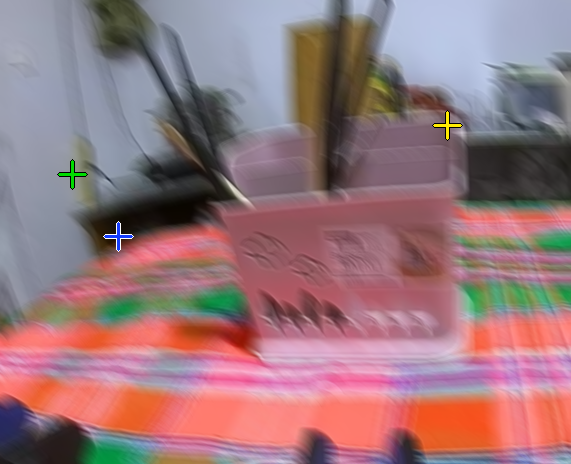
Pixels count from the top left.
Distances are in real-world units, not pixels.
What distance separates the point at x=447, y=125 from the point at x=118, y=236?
59.5 inches
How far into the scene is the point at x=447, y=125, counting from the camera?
11.4 inches
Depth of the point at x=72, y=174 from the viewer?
57.2 inches
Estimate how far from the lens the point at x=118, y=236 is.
63.5 inches
